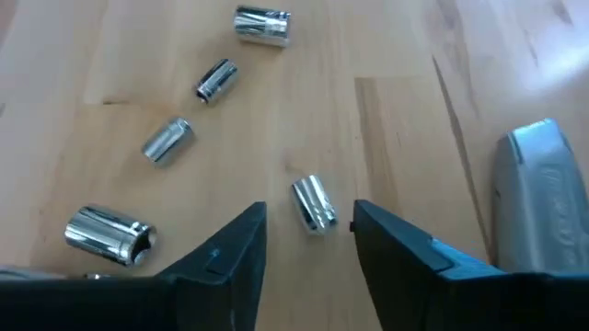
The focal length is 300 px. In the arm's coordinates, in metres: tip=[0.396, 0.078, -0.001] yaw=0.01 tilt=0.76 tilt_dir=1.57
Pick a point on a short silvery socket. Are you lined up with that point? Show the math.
Short silvery socket: pixel (313, 204)
Where the gripper would land if lowered straight down: (319, 218)
Offset right in the image ≈ -0.002 m
Offset up in the image ≈ 0.006 m
Image right, in the arm's axes = (cos(yaw), sin(yaw)) = (cos(0.01), sin(0.01)) = (1.000, 0.010)
Image up, in the arm's axes = (-sin(yaw), cos(yaw)) = (-0.010, 1.000)
Move = offset right · image right + offset up · image up = -0.002 · (1.000, 0.010) + 0.006 · (-0.010, 1.000) = (-0.002, 0.006) m
New position = tip + move = (0.396, 0.078) + (-0.002, 0.006) = (0.394, 0.084) m
Distance to move = √((-0.002)² + 0.006²) = 0.006 m
Lined up (within 0.02 m)? 0.006 < 0.02, so yes
